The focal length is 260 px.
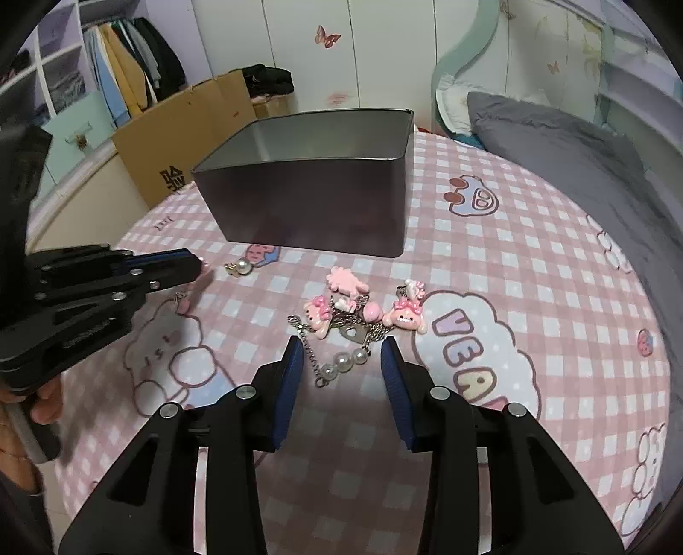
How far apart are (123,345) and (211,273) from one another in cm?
9.5

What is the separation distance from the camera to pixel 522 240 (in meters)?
0.16

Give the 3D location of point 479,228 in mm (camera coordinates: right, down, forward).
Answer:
(100, -36, 169)

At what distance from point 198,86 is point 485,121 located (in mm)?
986

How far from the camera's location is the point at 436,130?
1113 millimetres

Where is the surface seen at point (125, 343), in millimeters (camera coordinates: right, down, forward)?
(-164, 50, 148)

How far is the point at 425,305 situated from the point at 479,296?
0.109 feet

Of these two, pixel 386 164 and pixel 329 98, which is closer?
pixel 386 164

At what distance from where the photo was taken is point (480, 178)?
21.1 cm

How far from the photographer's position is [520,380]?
0.10 m

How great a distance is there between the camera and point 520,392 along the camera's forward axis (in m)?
0.10

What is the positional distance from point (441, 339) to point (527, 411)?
0.217ft

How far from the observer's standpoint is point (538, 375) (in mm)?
100

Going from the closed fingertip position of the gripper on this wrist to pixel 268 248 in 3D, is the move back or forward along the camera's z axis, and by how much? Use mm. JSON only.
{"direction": "forward", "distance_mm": 56}

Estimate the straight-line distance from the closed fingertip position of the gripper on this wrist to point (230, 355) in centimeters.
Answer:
6.3

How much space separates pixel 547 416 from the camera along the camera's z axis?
0.09m

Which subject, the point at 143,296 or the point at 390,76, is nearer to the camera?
the point at 143,296

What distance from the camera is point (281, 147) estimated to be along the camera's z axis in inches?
8.52

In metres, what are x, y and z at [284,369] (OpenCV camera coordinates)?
(-0.021, 0.034, 0.093)

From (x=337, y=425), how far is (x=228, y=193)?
5.89 inches

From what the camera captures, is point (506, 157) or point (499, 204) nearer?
point (499, 204)

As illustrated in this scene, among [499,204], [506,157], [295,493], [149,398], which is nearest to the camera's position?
[295,493]

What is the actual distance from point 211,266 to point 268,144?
0.12 m

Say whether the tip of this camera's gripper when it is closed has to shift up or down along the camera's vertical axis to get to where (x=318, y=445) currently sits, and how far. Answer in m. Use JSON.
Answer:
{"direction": "down", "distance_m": 0.038}

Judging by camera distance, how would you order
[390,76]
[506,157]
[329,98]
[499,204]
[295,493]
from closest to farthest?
[295,493]
[499,204]
[506,157]
[390,76]
[329,98]

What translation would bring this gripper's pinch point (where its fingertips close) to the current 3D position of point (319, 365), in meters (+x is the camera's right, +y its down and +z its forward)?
(-0.011, 0.007, -0.004)

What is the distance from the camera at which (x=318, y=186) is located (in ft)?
0.44
